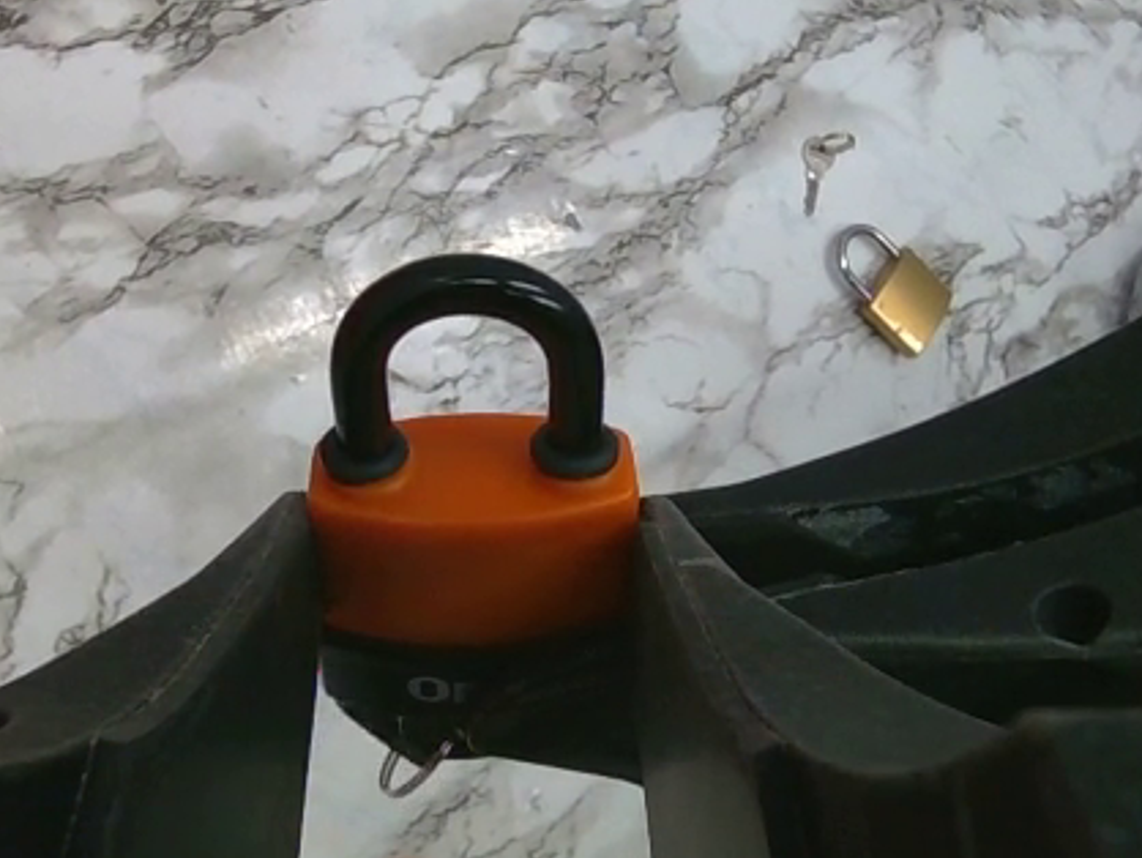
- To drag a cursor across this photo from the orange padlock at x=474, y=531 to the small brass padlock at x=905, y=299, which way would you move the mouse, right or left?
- right
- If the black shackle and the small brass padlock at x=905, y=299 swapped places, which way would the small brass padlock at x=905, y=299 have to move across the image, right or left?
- left
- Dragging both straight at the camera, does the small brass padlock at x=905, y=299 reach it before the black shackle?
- no
